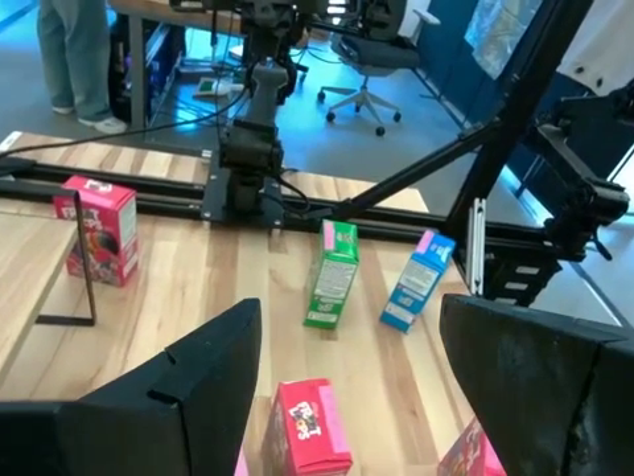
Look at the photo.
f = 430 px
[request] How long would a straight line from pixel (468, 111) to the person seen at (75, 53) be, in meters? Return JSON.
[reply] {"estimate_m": 3.483}
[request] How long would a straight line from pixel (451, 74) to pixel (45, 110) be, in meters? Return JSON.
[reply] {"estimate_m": 3.738}
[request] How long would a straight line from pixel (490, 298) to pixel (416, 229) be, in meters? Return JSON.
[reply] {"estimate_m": 0.239}
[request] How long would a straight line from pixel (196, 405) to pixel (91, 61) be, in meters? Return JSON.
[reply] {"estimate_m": 2.485}
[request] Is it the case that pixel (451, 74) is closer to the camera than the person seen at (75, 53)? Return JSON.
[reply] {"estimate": false}
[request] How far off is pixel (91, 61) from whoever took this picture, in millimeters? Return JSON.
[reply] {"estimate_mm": 2102}
